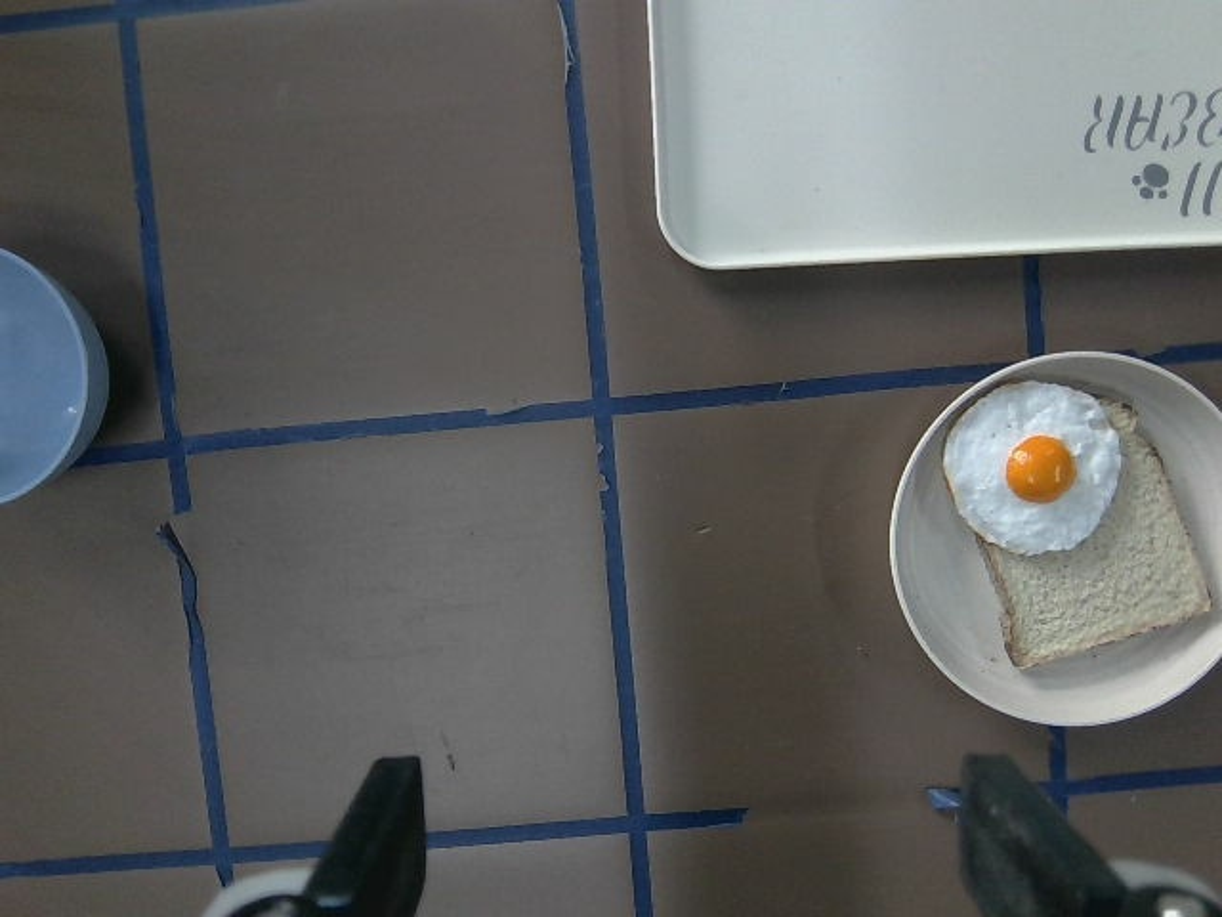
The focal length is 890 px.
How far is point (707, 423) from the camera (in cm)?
48.8
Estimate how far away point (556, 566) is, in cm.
49.5
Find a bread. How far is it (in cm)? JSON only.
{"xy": [1131, 581], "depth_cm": 47.0}
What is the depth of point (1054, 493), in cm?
45.3
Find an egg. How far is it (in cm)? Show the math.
Position in the image: (1033, 449)
Opposite edges: (944, 469), (1119, 469)
Size in pixels = 1119 − 944 = 175 px
True size ≈ 9.1 cm
Depth = focal length × true size ÷ size in pixels = 890 × 9.1 ÷ 175 = 46.3 cm
